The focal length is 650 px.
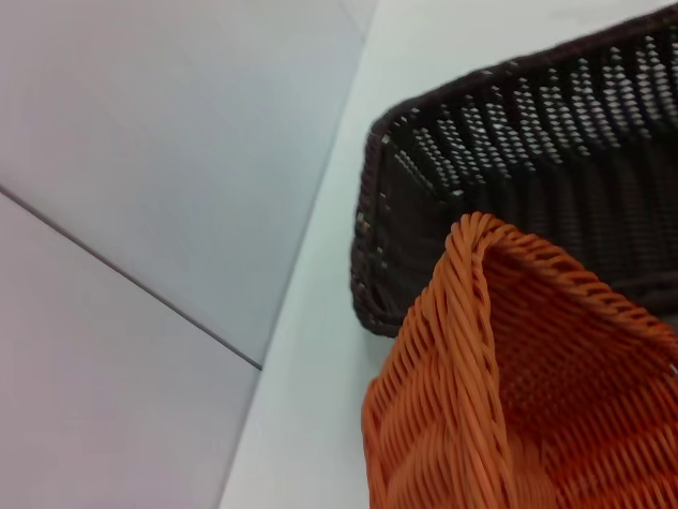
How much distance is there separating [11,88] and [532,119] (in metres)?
0.356

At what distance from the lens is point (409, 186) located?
21.35 inches

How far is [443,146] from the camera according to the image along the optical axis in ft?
1.738

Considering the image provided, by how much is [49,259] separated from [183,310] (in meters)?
0.117

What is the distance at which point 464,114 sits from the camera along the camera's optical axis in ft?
1.657

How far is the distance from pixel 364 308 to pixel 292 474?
15.3 cm

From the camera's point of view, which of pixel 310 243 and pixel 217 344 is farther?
pixel 310 243

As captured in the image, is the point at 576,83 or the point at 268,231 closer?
the point at 576,83

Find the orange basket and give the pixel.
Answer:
(509, 373)

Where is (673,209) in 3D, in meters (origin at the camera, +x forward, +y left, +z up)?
(0.446, -0.224, 0.030)

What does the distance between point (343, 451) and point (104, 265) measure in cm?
21.6

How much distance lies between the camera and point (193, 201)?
501 mm

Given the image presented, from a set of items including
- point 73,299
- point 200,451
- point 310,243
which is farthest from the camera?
point 310,243

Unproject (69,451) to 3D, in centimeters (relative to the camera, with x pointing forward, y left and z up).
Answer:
(39.9, 16.5, -12.0)

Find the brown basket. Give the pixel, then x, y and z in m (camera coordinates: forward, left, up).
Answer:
(530, 170), at (0.522, -0.152, 0.066)

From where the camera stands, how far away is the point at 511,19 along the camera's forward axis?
0.641m

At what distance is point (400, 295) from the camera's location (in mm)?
473

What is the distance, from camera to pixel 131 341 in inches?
17.43

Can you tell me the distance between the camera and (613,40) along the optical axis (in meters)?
0.444
